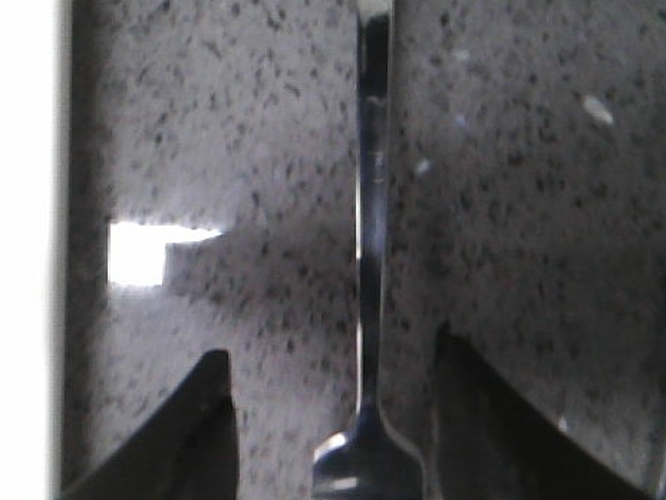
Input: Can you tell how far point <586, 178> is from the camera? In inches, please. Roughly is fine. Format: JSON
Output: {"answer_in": 6}
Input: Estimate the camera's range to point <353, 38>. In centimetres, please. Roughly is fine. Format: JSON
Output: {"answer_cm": 15}
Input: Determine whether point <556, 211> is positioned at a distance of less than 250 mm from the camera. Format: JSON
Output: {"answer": true}
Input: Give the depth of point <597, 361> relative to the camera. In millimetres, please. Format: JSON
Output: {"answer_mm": 158}
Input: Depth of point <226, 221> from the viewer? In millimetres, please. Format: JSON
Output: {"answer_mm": 156}
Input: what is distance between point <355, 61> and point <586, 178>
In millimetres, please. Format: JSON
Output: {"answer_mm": 55}
